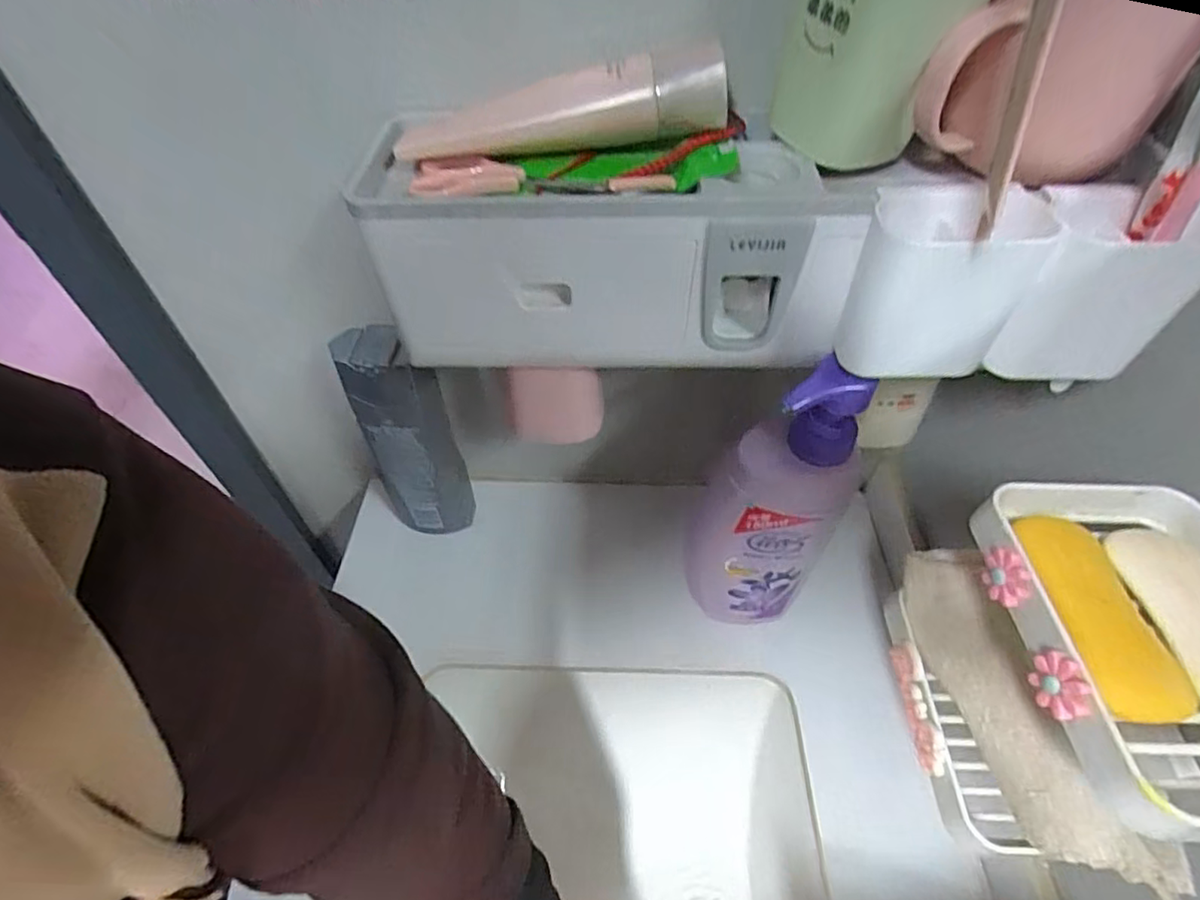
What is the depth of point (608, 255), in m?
0.282
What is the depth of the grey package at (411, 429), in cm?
46.2
